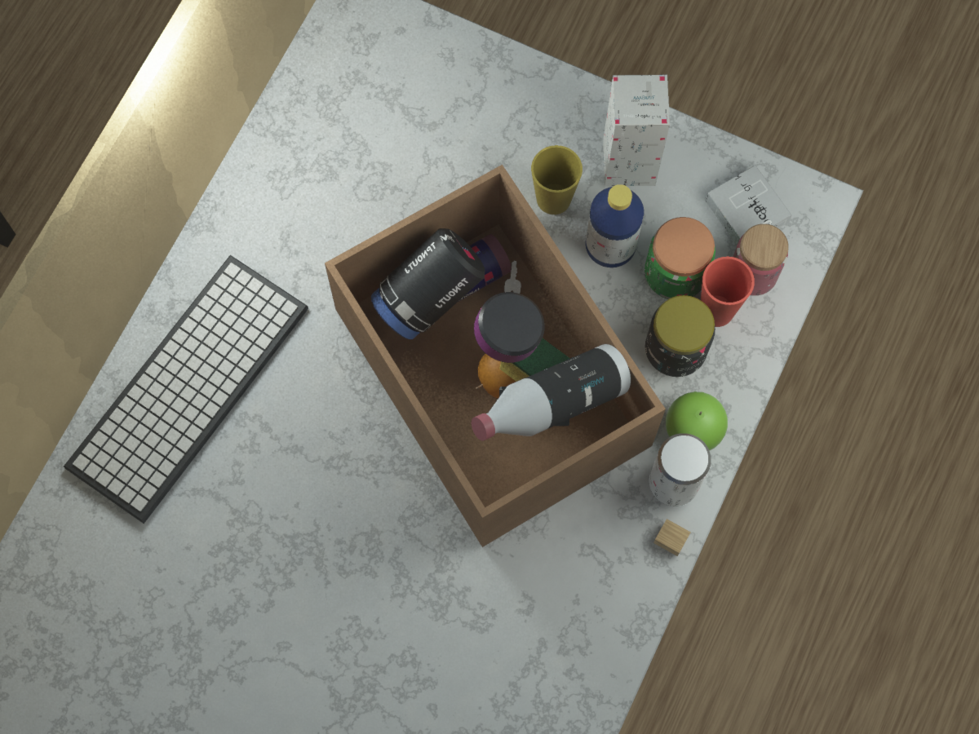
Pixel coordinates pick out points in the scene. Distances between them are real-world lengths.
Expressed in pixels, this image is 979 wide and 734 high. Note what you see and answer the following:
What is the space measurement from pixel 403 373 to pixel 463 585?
11.59 inches

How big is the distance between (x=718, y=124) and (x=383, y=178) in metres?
1.196

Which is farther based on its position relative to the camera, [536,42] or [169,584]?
[536,42]

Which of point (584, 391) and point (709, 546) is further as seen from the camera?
point (709, 546)

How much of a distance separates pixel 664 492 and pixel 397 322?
1.314 ft

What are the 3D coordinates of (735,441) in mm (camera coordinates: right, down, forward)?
(322, 98, 2226)

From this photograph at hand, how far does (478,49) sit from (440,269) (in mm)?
427

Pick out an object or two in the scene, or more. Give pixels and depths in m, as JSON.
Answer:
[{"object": "keyboard", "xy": [186, 388], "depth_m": 2.227}, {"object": "jar", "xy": [679, 336], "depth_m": 2.163}]

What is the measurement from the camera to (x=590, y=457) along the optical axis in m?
2.061

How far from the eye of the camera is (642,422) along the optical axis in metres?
2.057

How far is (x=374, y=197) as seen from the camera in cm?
233.1

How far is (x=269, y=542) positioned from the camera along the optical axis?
218.1 centimetres

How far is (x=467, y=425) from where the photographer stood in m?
2.228

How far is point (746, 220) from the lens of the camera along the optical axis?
7.523ft

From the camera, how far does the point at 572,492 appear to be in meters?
2.194

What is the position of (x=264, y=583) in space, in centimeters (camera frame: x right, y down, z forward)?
(-28.6, 27.6, 216.5)

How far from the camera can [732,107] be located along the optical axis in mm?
3364

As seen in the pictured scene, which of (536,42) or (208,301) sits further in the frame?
(536,42)
